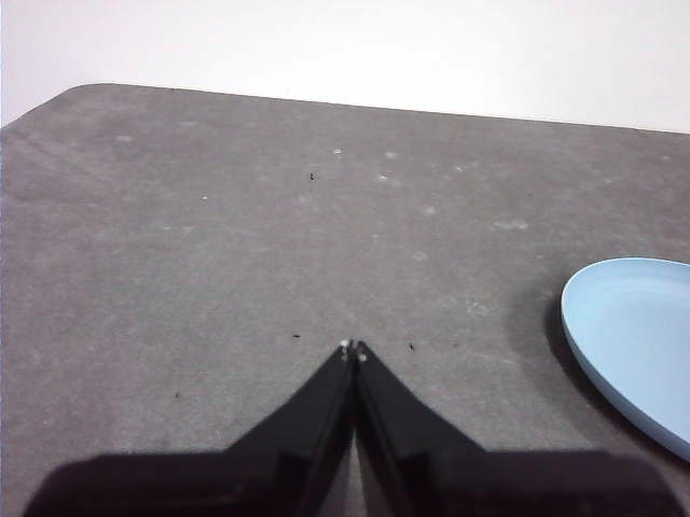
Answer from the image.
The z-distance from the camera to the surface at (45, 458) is 22 cm.
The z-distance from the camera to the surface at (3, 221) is 38 cm.
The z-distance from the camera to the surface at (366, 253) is 39 cm.
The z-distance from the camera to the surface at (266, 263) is 37 cm.
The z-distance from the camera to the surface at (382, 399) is 10 cm.
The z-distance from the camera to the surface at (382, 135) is 64 cm.
